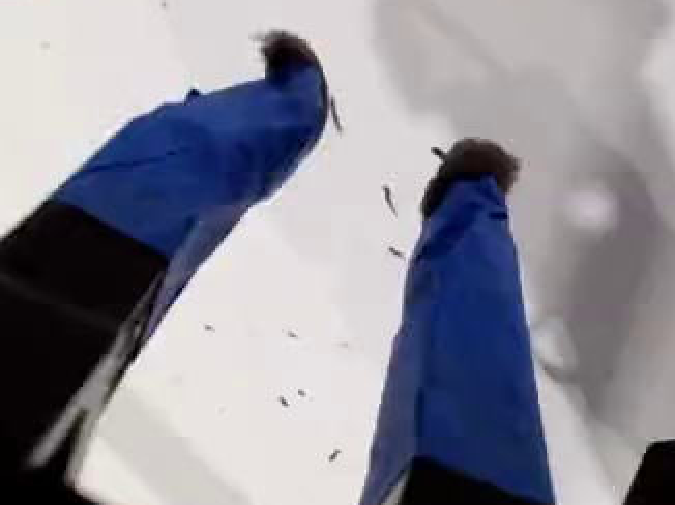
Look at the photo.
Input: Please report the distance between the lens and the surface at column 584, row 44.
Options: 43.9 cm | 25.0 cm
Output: 25.0 cm
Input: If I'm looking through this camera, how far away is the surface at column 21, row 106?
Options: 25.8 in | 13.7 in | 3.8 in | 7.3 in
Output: 13.7 in
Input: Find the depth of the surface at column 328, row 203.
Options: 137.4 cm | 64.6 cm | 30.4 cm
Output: 30.4 cm
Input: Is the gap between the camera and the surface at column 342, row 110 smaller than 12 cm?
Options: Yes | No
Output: No
